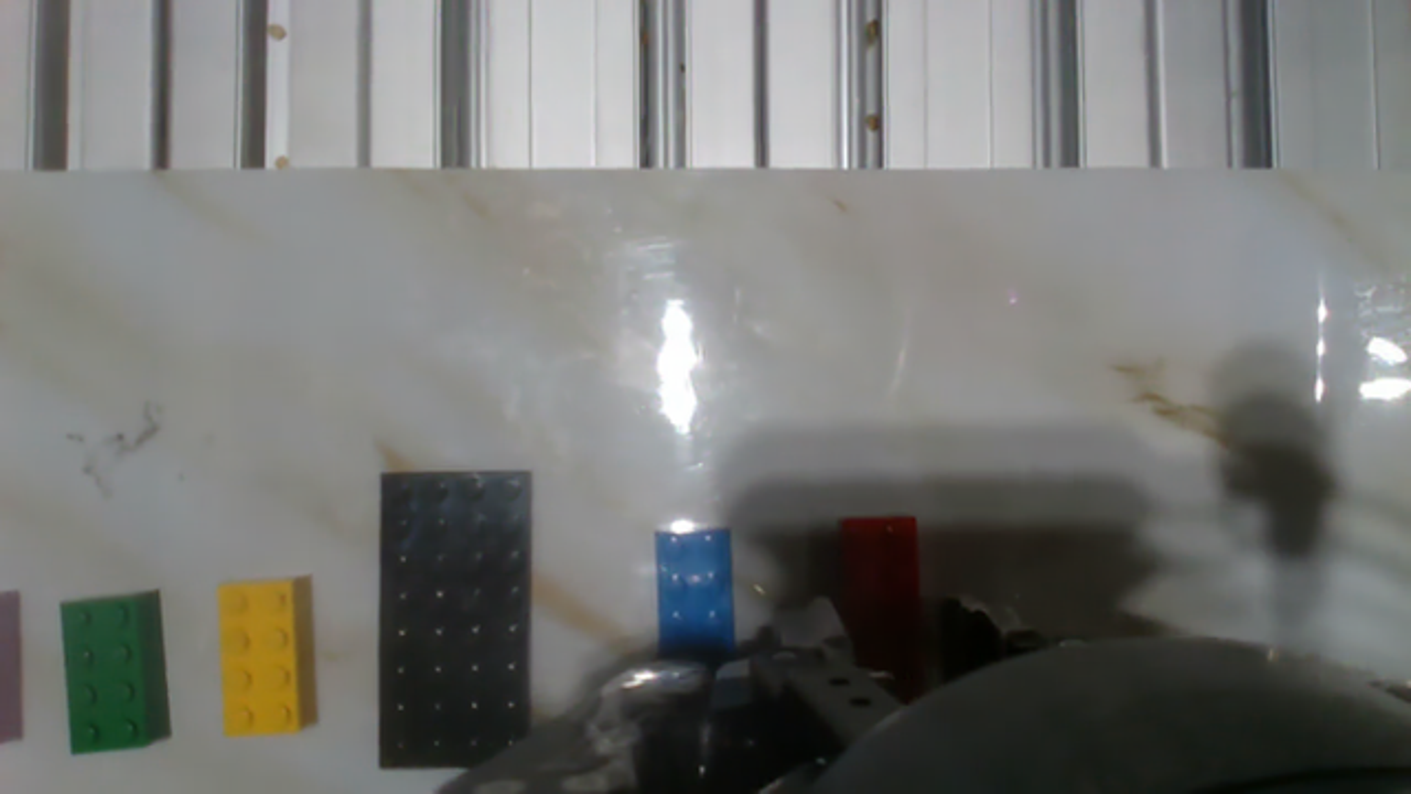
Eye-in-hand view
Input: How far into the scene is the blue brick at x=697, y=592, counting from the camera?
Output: approximately 21.7 centimeters
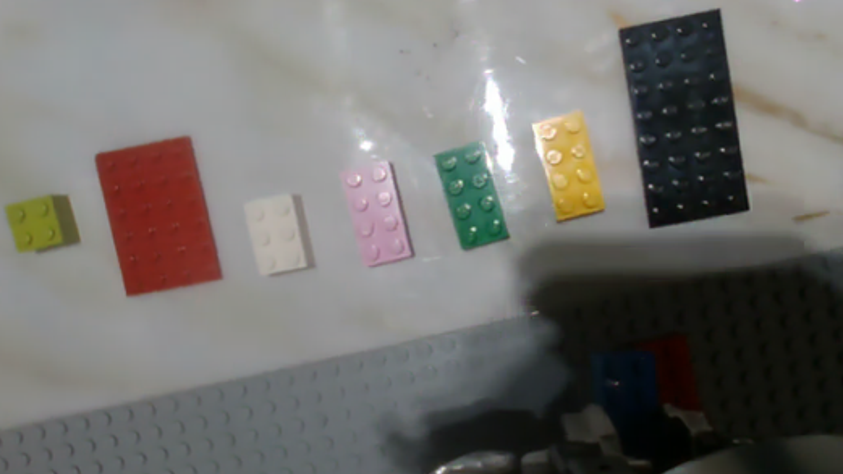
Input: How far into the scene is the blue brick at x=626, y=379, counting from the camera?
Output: approximately 21.0 centimeters
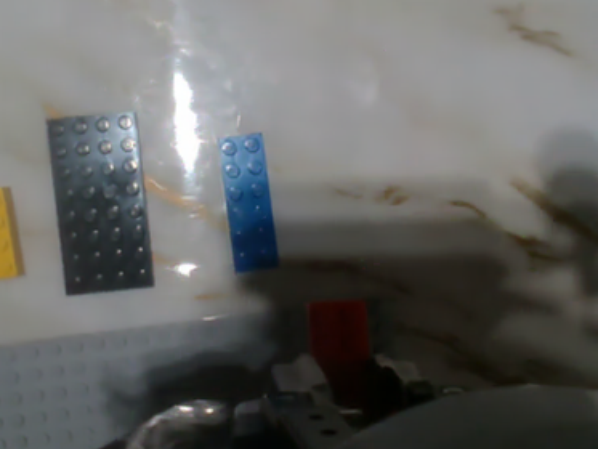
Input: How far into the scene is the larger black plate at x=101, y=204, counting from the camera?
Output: approximately 26.1 centimeters
